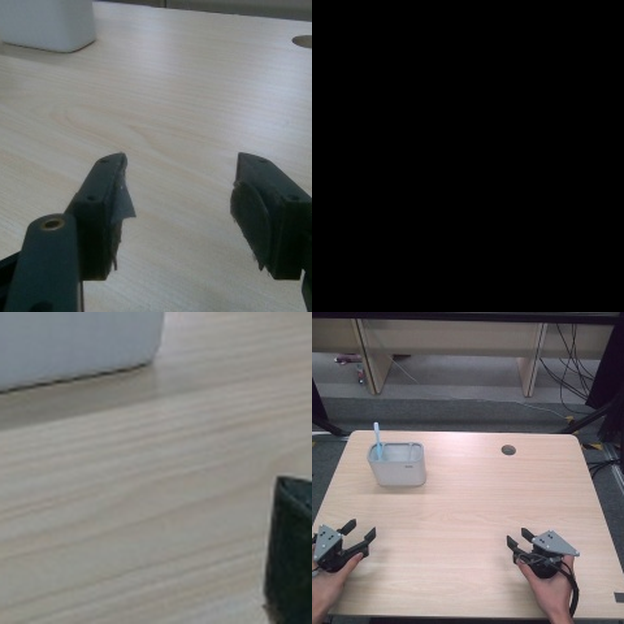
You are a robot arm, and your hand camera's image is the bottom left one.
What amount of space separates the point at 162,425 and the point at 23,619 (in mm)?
129

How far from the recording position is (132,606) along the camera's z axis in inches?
6.91

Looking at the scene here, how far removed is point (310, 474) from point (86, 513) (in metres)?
0.098

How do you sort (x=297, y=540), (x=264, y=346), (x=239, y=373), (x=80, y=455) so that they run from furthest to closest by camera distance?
(x=264, y=346) > (x=239, y=373) > (x=80, y=455) > (x=297, y=540)

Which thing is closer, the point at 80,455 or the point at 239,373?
the point at 80,455

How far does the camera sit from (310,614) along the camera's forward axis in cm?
9.2

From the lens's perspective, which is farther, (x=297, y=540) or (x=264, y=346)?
(x=264, y=346)

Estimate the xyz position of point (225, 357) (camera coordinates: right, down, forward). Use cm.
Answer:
(3.8, -6.2, 34.6)

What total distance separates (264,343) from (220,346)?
0.098ft

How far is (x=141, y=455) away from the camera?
0.247m

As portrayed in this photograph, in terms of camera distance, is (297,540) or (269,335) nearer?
(297,540)

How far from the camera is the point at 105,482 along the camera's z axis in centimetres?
22.7

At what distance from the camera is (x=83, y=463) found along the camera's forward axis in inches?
9.27

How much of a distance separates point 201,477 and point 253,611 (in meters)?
0.070

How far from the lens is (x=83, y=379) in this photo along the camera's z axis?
0.297m

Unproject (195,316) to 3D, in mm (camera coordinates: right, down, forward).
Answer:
(24, -99, 399)

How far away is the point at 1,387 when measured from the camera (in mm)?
264

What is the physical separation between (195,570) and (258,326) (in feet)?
0.791

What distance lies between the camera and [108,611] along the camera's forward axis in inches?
6.79

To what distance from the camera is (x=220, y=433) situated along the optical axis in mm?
271

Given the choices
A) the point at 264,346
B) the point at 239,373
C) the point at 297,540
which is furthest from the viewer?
the point at 264,346

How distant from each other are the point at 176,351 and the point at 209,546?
16.9 centimetres

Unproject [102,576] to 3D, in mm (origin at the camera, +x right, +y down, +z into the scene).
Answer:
(-17, 34, 184)
